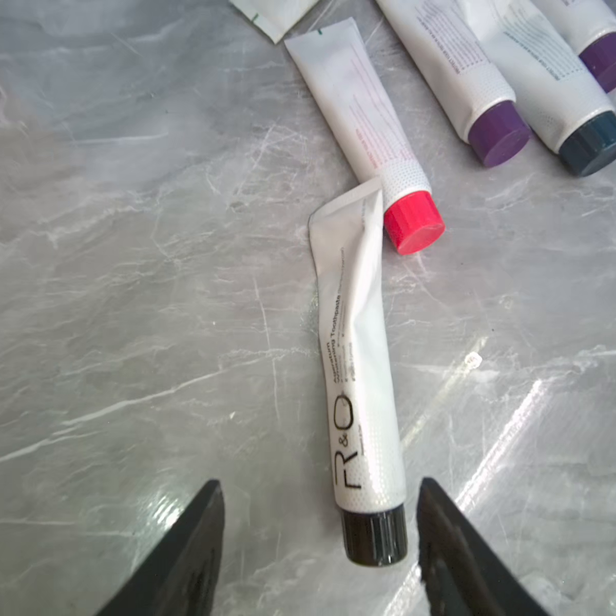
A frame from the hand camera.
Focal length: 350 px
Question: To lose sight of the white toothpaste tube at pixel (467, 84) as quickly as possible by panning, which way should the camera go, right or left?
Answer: left

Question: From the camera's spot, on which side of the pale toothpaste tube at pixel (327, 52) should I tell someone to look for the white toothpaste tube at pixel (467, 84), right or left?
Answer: right

